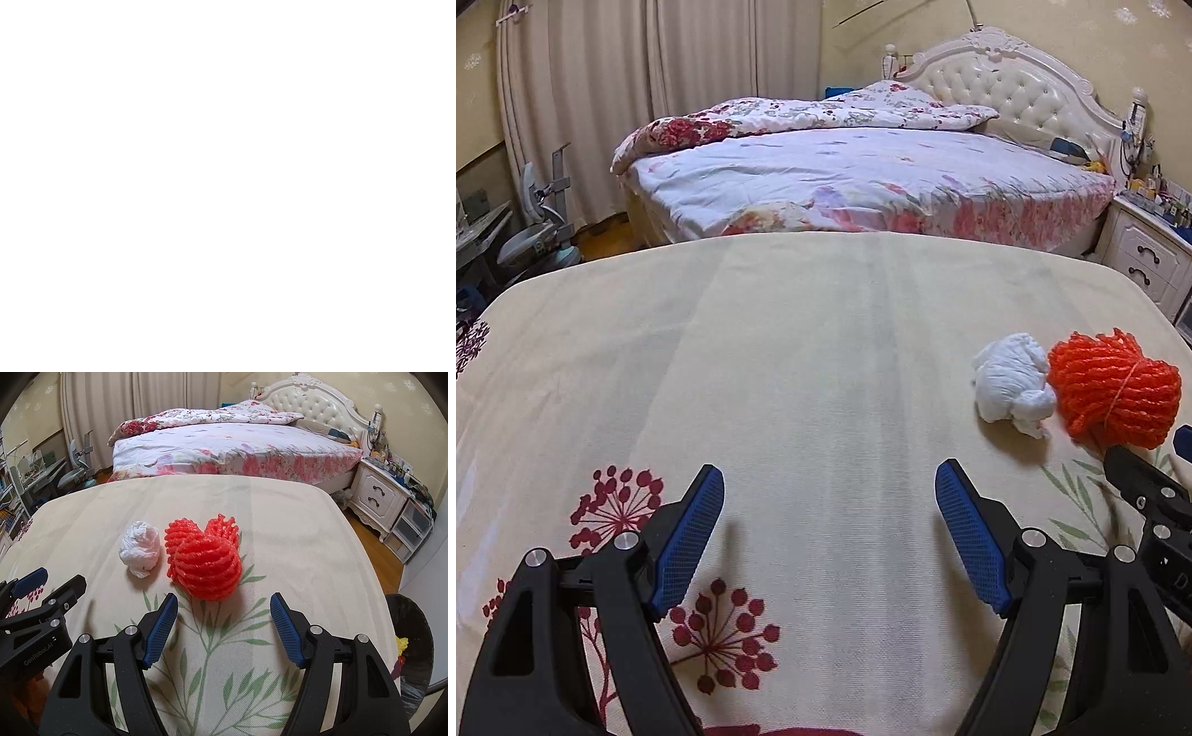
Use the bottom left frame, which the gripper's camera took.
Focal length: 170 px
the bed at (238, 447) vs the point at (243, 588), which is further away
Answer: bed at (238, 447)
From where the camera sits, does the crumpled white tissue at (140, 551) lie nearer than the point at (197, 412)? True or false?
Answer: true
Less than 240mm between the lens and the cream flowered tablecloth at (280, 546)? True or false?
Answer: true
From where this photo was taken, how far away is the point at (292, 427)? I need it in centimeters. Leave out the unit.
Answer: 113.1
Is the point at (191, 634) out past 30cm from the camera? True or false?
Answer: false
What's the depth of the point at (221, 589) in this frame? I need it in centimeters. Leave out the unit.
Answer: 10.6
